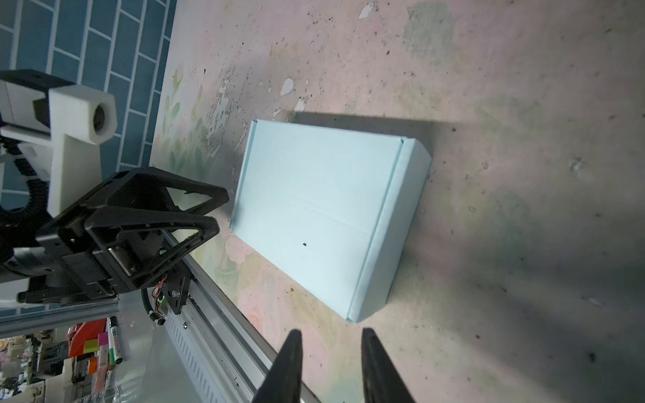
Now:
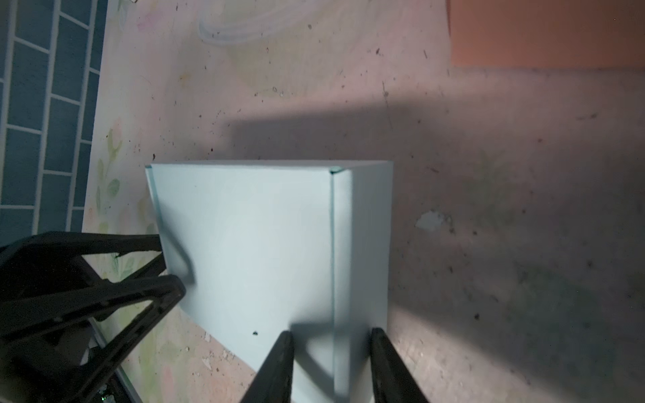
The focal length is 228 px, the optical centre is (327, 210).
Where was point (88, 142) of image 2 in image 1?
[158, 92]
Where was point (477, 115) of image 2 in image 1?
out of view
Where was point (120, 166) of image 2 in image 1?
[180, 92]
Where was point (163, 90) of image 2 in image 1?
[212, 22]
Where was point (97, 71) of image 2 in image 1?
[168, 38]
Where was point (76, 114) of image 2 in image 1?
[153, 69]
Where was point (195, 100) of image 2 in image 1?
[233, 17]
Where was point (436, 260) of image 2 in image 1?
[368, 33]
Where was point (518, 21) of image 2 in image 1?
out of view
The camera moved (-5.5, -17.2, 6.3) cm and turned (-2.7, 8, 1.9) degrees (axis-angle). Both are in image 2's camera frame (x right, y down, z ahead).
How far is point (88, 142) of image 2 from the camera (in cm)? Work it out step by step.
Match in image 1: (158, 92)
Lens distortion: small, but non-square pixels can throw off triangulation
Estimated depth: about 44.8 cm
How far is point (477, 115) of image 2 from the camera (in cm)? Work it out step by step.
Match in image 1: out of view, so can't triangulate
Estimated depth: about 11.3 cm
